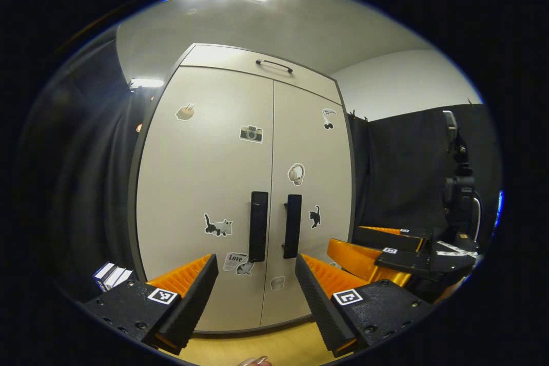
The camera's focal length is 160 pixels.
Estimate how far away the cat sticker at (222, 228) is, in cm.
28.6
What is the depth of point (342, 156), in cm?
40.0
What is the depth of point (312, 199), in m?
0.351
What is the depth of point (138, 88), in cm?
71.4
